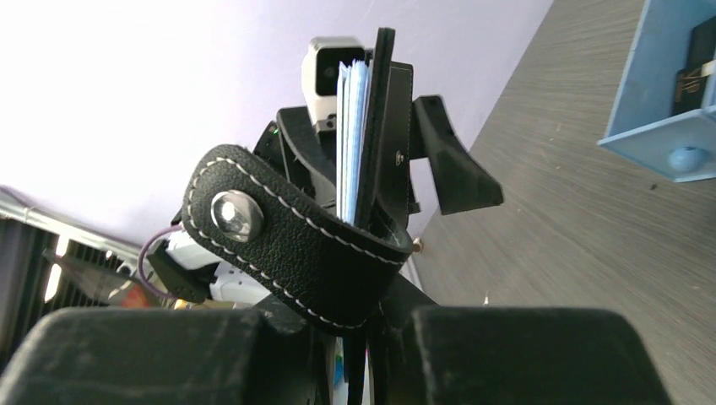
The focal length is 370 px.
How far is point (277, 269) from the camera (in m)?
0.068
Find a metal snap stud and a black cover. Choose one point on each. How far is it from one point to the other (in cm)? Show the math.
Metal snap stud: pixel (237, 215), depth ≈ 6.8 cm
Black cover: pixel (327, 266), depth ≈ 6.7 cm
Offset across the image ≈ 1.9 cm
Depth offset = 6.8 − 6.7 = 0.1 cm
Total distance = √(offset across the image² + depth offset²) = √(1.9² + 0.1²) = 1.9 cm
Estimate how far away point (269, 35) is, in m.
0.703
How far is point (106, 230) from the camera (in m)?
0.830
